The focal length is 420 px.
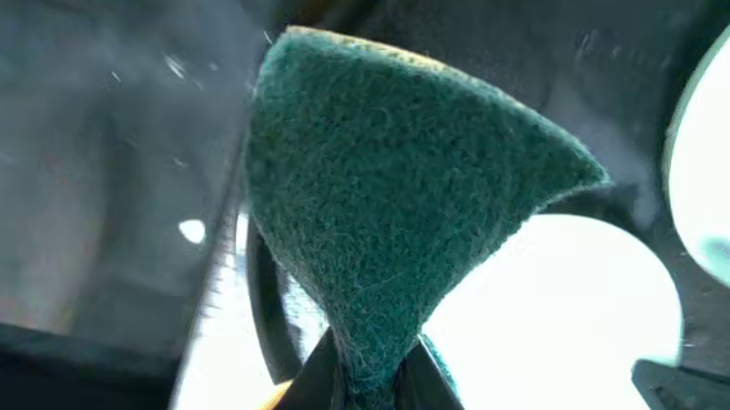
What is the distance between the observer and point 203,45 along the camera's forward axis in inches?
6.58

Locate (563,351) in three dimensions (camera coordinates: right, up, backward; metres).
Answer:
(0.114, -0.084, -0.238)

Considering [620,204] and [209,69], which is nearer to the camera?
[209,69]

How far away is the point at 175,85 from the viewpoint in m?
0.170

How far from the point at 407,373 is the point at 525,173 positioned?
4.0 cm

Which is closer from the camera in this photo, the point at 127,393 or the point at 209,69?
the point at 209,69

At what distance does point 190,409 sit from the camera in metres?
0.214

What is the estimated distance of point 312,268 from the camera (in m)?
0.074

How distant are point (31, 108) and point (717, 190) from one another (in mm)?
323

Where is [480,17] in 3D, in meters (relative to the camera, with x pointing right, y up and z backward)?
(0.050, 0.082, -0.178)

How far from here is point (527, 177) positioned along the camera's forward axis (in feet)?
0.241

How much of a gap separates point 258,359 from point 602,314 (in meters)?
0.190

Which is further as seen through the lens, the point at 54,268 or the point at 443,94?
the point at 54,268

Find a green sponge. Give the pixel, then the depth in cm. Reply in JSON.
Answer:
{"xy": [393, 172], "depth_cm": 7.1}

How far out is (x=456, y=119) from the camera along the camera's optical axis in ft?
0.233

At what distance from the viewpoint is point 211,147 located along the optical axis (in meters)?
0.180

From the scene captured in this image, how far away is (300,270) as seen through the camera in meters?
0.076

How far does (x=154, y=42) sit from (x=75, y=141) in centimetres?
5.3
